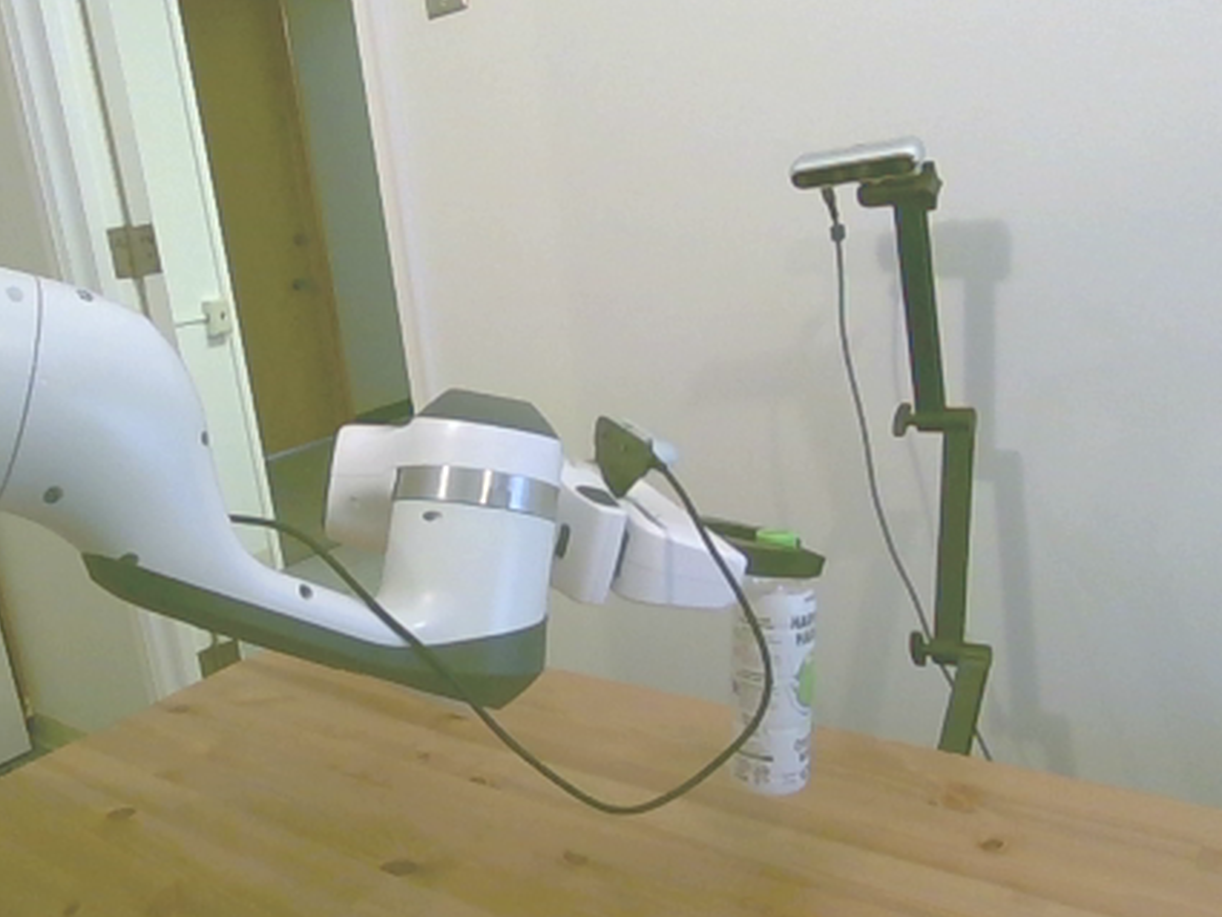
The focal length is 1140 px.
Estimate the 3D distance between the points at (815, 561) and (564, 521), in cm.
19.9
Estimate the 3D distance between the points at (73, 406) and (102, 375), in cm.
1.9
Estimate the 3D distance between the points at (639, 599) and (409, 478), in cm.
16.5
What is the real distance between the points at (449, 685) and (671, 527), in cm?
20.4
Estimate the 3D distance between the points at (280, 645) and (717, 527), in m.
0.36
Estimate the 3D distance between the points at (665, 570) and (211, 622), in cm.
28.0
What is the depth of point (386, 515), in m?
0.70
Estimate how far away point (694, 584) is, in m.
0.69
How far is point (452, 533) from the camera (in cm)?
61.8
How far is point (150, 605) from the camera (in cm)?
53.9
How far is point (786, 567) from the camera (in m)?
0.79
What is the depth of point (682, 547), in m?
0.69
